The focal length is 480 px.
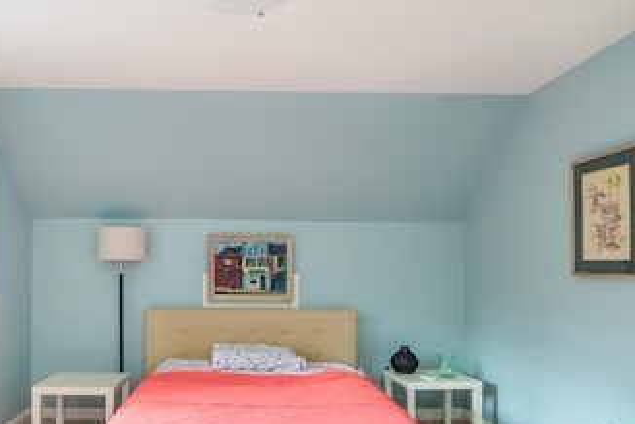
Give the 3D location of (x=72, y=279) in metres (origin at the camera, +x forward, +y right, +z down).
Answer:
(3.63, -2.02, 0.56)

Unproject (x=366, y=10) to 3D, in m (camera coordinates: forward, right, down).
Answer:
(2.27, 0.18, -0.84)

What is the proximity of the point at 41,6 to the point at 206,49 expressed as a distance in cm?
79

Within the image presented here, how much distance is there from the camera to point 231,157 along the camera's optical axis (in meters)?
3.53

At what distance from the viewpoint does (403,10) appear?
90.4 inches

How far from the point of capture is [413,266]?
13.8 ft

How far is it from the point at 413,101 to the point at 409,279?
4.93 ft

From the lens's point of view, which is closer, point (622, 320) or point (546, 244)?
point (622, 320)

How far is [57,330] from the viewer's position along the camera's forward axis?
140 inches

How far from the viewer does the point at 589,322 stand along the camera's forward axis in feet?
9.29

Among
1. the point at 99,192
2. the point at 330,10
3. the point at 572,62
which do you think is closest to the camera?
the point at 330,10

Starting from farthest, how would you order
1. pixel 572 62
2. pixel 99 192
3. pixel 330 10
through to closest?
pixel 99 192, pixel 572 62, pixel 330 10

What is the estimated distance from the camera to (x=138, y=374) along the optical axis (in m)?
3.63

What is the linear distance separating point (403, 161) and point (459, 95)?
584 mm

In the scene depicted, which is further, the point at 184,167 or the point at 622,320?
the point at 184,167

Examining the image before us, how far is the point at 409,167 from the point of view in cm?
383

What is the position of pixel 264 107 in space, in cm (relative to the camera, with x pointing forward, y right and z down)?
(327, -39, -66)

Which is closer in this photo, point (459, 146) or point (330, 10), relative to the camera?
point (330, 10)

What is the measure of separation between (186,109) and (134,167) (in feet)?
2.13

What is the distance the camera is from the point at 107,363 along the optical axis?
3.60 metres

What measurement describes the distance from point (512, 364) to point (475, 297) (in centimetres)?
67

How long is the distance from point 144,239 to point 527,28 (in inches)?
107

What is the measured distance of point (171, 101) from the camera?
313 centimetres
